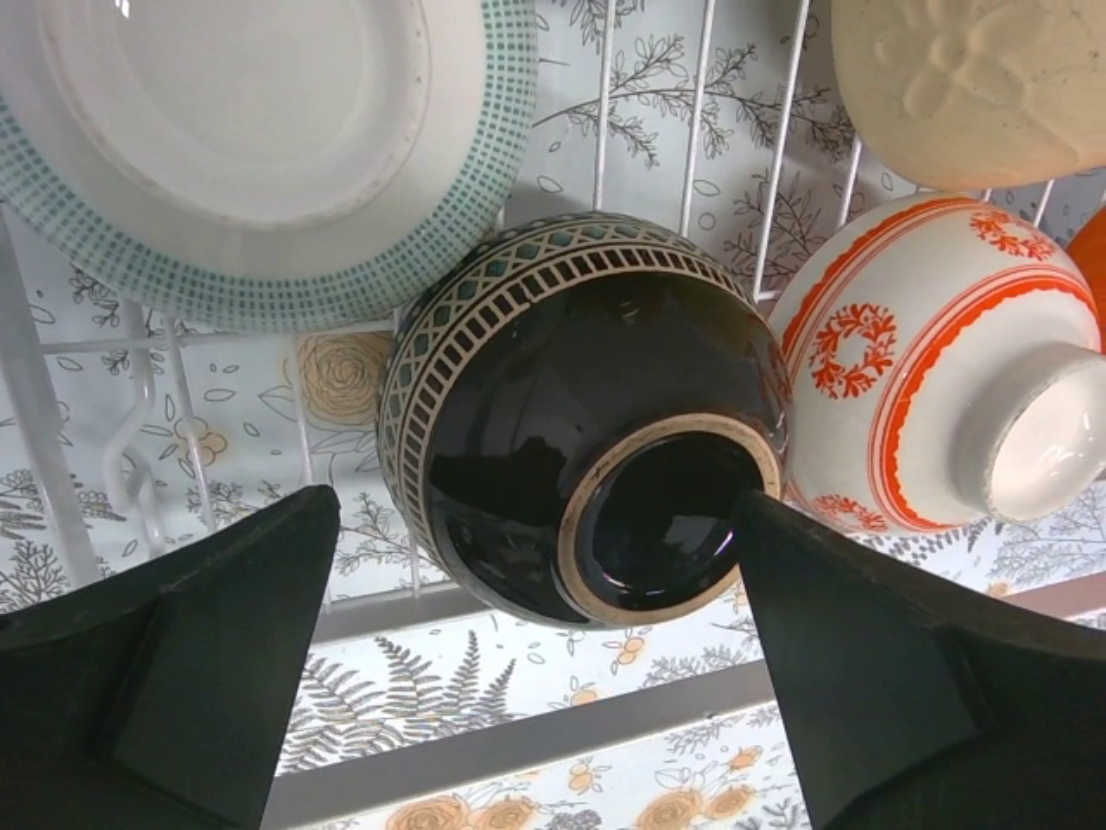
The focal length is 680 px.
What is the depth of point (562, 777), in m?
0.342
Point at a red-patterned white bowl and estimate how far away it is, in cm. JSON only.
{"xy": [908, 370], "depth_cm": 17.6}
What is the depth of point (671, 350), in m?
0.136
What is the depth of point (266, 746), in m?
0.113
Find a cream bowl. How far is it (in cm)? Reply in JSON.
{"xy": [968, 78], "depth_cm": 15.3}
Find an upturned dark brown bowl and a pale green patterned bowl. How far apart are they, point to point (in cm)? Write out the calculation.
Upturned dark brown bowl: pixel (571, 407), depth ≈ 13.2 cm
Pale green patterned bowl: pixel (261, 140), depth ≈ 9.5 cm
Offset across the image ≈ 5.8 cm
Depth offset = 13.2 - 9.5 = 3.7 cm
Distance = √(offset across the image² + depth offset²) = √(5.8² + 3.7²) = 6.9 cm
